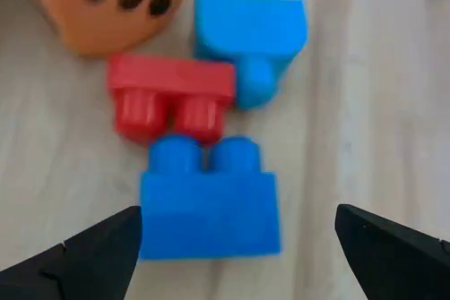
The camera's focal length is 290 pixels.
Q1. Edge to edge, how wide is the blue block seen at (211,219)? A rough figure will do.
A1. approximately 6 cm

Q2. How far does the blue block seen at (211,219) sit from the red block seen at (160,86)? A rough figure will do.
A2. approximately 7 cm

